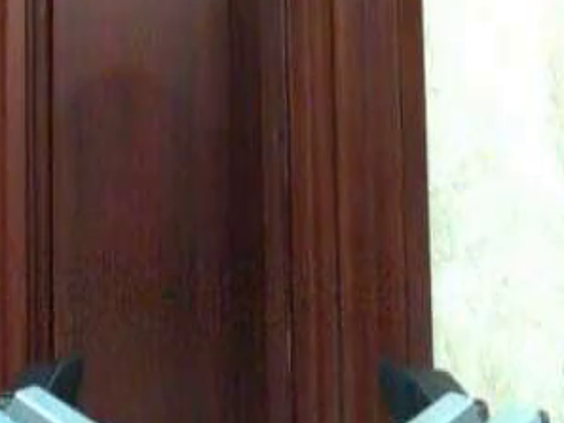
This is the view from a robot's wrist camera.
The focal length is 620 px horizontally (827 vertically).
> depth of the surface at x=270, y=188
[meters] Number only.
0.311
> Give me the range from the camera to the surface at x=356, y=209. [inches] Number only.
11.8
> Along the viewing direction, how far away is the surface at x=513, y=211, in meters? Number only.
0.333
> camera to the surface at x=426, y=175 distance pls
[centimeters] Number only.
30.5
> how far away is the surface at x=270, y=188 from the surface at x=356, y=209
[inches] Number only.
1.7
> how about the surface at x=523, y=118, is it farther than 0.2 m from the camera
yep
